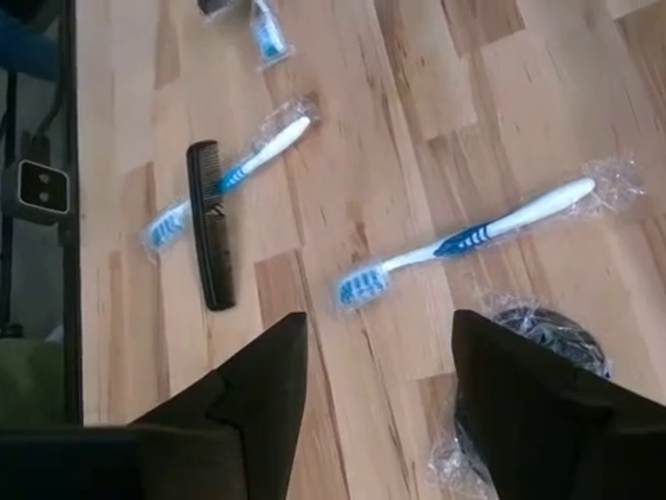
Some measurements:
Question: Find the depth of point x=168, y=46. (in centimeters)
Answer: 41.9 centimetres

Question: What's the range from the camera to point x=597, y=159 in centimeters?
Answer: 24.6 centimetres

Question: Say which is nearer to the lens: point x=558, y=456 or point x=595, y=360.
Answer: point x=558, y=456

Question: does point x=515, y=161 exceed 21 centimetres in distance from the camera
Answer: yes

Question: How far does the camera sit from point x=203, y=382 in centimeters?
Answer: 7.0 centimetres

